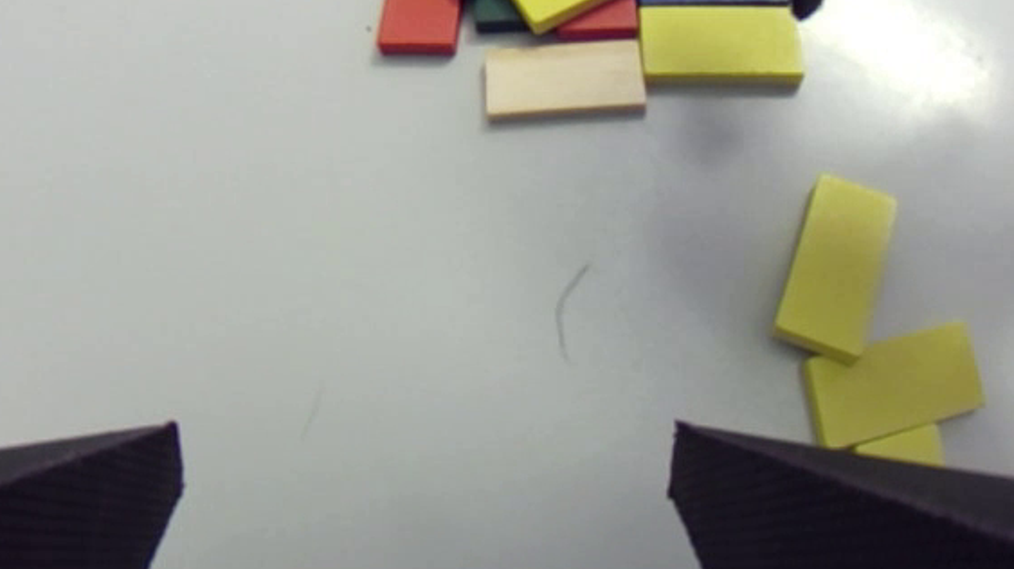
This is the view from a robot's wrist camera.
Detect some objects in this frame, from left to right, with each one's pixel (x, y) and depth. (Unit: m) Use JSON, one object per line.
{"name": "yellow block", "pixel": [679, 44], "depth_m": 0.196}
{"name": "yellow block", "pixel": [831, 289], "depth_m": 0.166}
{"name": "yellow block", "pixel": [921, 445], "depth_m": 0.152}
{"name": "yellow block", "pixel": [926, 377], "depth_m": 0.157}

